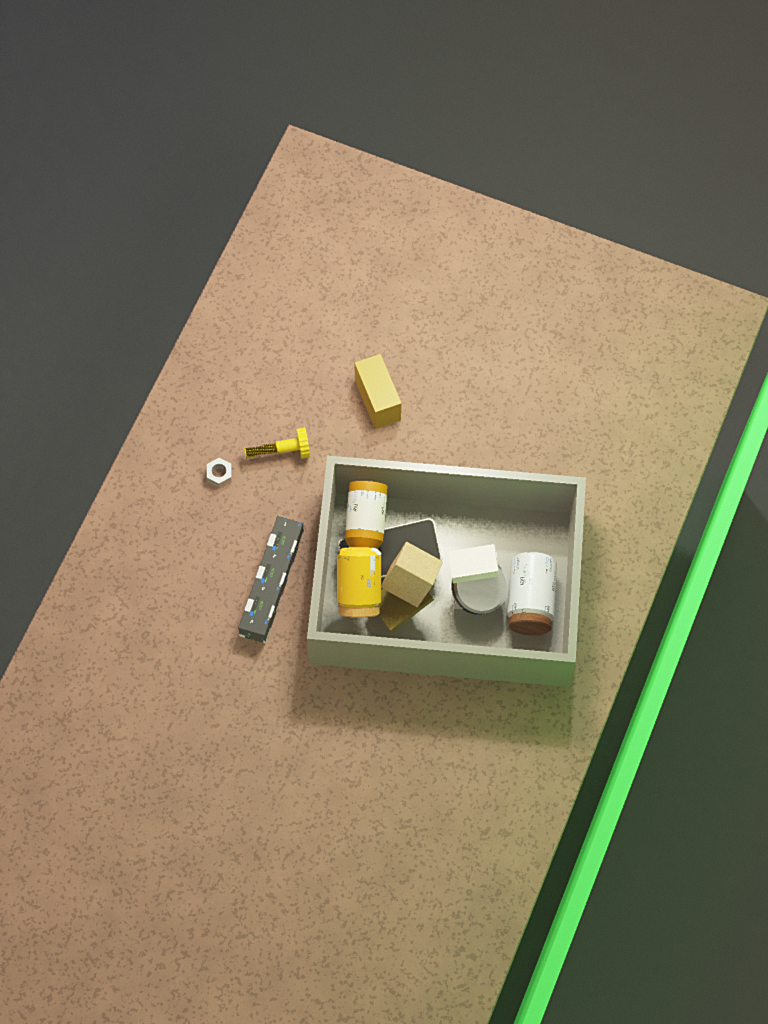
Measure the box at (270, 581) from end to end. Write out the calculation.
True size ≈ 20.0 cm
Opposite edges: (251, 638), (291, 520)
Apparent size = √((291 − 251)² + (638 − 520)²) = 125 px
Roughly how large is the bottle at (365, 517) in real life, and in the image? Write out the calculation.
True size ≈ 10.0 cm
Opposite edges: (363, 546), (368, 481)
Apparent size = √((368 − 363)² + (546 − 481)²) = 65 px
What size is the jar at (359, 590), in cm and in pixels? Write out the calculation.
True size ≈ 10.5 cm
Opposite edges: (359, 547), (359, 617)
Apparent size = 617 − 547 = 70 px
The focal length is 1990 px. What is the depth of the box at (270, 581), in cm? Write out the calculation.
Depth = focal length × true size ÷ apparent size = 1990 × 20.0 ÷ 125 = 318.4 cm
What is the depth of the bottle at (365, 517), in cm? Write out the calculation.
Depth = focal length × true size ÷ apparent size = 1990 × 10.0 ÷ 65 = 306.2 cm
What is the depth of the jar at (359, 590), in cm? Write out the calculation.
Depth = focal length × true size ÷ apparent size = 1990 × 10.5 ÷ 70 = 298.5 cm
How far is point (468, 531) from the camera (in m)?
3.16
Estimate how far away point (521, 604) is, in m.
3.04
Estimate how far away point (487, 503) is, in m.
3.17
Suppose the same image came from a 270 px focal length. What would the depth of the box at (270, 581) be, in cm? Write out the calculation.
Depth = focal length × true size ÷ apparent size = 270 × 20.0 ÷ 125 = 43.2 cm
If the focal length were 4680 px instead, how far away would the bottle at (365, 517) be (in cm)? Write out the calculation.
Depth = focal length × true size ÷ apparent size = 4680 × 10.0 ÷ 65 = 720.0 cm
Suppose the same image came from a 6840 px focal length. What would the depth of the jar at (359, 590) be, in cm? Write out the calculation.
Depth = focal length × true size ÷ apparent size = 6840 × 10.5 ÷ 70 = 1026.0 cm
